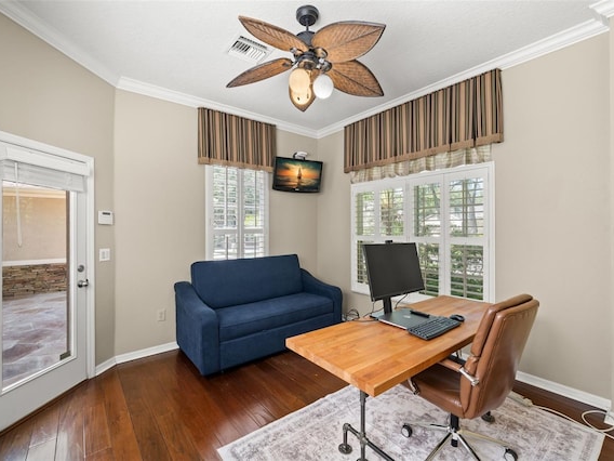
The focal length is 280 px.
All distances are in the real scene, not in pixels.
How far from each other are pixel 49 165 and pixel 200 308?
164 cm

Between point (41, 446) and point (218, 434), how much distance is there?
1.07 m

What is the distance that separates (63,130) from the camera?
2.27m

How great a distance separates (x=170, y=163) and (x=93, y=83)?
0.93 meters

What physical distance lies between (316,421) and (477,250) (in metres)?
2.11

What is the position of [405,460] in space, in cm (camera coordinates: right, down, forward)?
(57, 132, 161)

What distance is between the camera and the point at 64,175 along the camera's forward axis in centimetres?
227

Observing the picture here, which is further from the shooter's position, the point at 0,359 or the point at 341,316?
the point at 341,316

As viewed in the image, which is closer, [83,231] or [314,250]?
[83,231]

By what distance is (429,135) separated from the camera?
3.03 m

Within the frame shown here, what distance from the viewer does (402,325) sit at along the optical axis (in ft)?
5.66

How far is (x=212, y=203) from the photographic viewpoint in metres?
3.45

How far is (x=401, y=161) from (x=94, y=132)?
3.15 metres

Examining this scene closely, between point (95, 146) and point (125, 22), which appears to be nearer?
point (125, 22)

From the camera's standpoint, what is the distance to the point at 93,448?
172cm

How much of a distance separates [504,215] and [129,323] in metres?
3.81

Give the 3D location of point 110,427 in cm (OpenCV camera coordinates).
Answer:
(-133, 134, 190)

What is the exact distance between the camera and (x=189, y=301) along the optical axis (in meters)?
2.80

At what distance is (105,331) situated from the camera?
2.70 m

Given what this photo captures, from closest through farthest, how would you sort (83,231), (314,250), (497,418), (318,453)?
(318,453) < (497,418) < (83,231) < (314,250)

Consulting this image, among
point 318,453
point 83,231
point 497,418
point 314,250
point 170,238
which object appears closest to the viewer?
point 318,453

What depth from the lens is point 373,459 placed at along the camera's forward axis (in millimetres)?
1613

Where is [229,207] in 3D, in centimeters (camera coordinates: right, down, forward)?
(-99, -30, 359)
